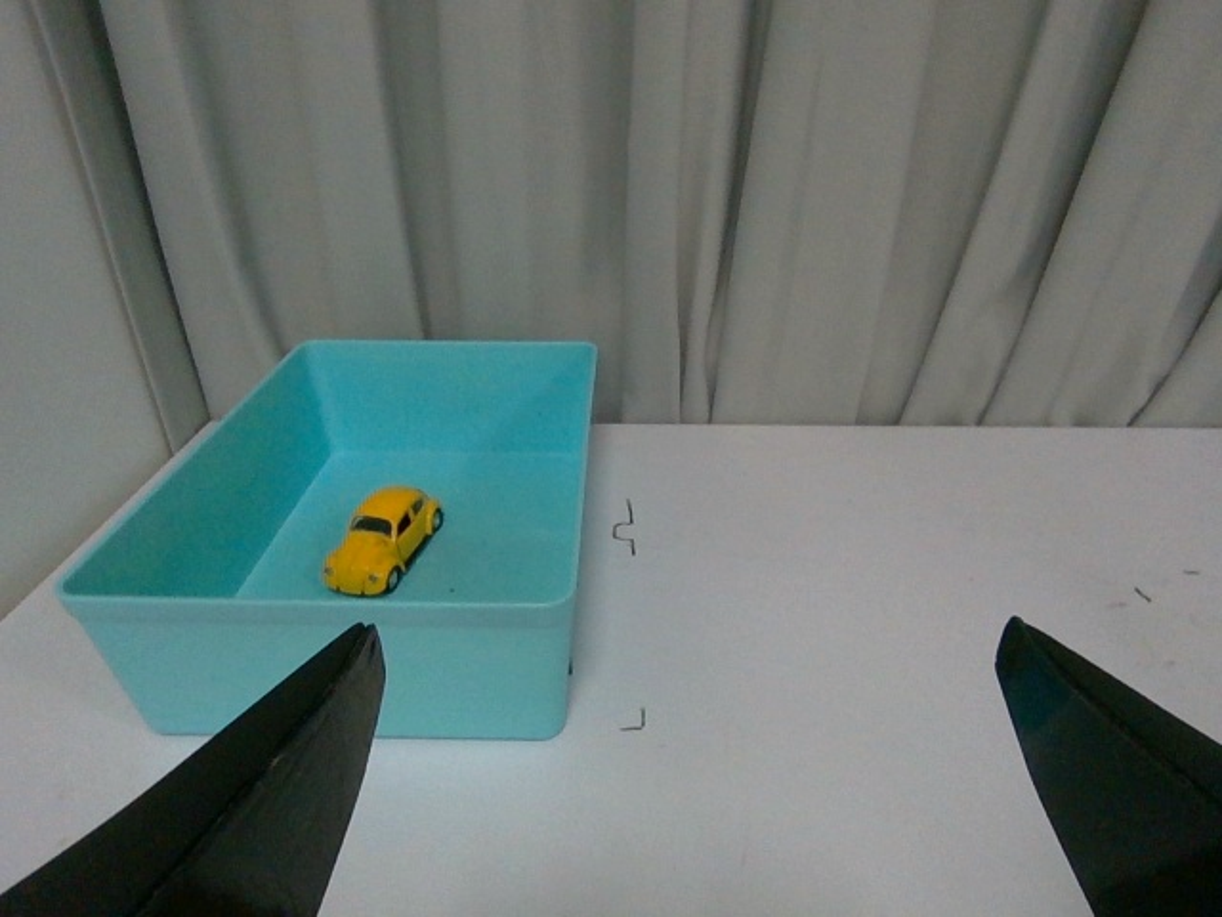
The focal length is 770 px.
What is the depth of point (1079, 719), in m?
0.084
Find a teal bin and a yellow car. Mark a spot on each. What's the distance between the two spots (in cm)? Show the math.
Teal bin: pixel (468, 673), depth ≈ 35.8 cm
Yellow car: pixel (384, 541), depth ≈ 47.0 cm
Difference across the image ≈ 8.9 cm
Depth difference = 47.0 − 35.8 = 11.2 cm
Distance = √(difference across the image² + depth difference²) = √(8.9² + 11.2²) = 14.3 cm
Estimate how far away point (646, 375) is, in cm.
59.4
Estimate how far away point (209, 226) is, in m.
0.549
